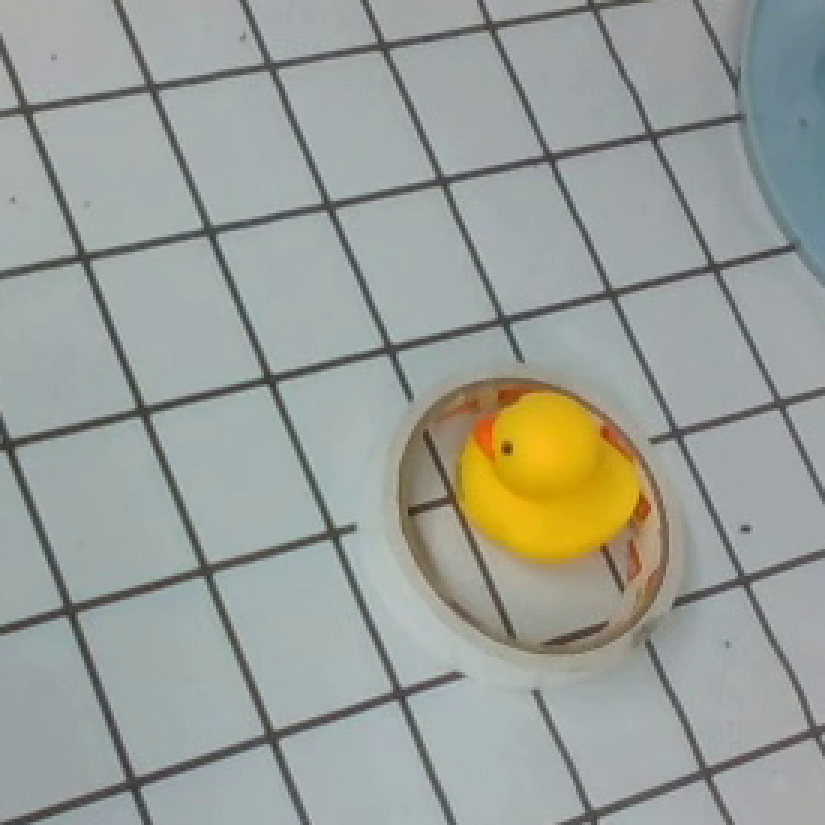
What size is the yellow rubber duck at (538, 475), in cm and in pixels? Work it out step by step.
Physical size ≈ 4.7 cm
Endpoints: (483, 420), (603, 540)
Size in the image = √((603 − 483)² + (540 − 420)²) = 170 px
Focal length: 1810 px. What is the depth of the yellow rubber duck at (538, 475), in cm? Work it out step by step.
Distance from the camera = focal length × physical size / size in the image = 1810 × 4.7 / 170 = 50.0 cm
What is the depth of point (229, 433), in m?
0.490
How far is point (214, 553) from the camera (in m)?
0.477
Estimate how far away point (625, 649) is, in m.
0.485
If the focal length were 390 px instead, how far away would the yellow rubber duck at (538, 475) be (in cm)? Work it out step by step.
Distance from the camera = focal length × physical size / size in the image = 390 × 4.7 / 170 = 10.8 cm
